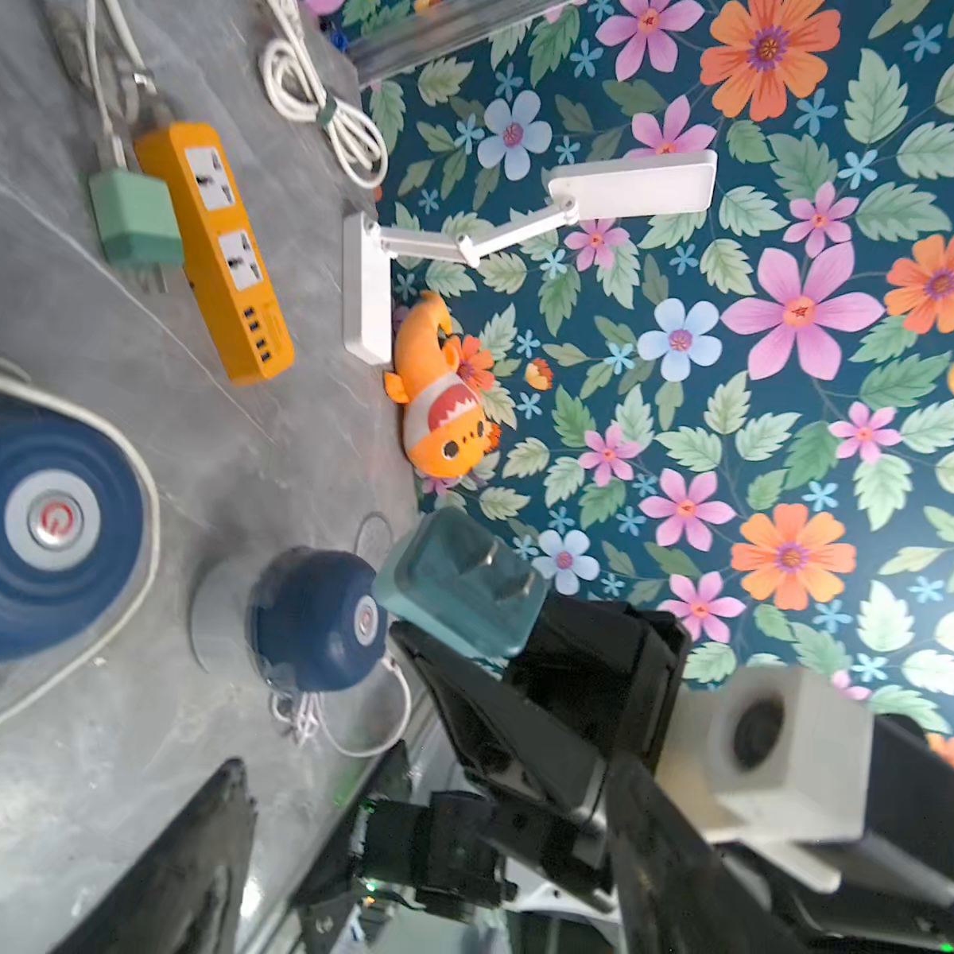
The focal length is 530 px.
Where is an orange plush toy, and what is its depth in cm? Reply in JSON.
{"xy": [446, 439], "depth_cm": 64.0}
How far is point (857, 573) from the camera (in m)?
0.615
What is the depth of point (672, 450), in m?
0.661
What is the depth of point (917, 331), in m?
0.550
